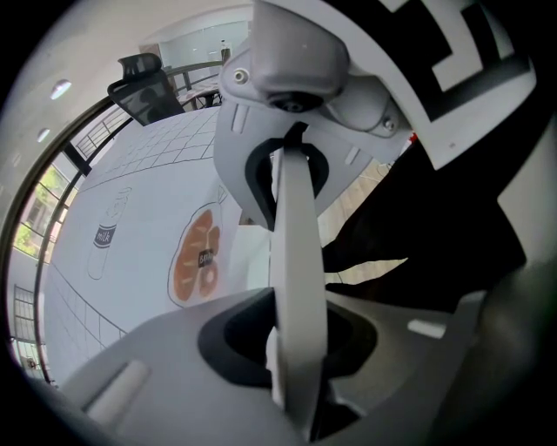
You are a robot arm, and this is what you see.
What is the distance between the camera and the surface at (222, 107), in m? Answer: 0.049 m
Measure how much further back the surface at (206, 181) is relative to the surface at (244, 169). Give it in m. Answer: 0.109 m
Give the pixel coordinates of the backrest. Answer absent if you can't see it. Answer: (297, 261)
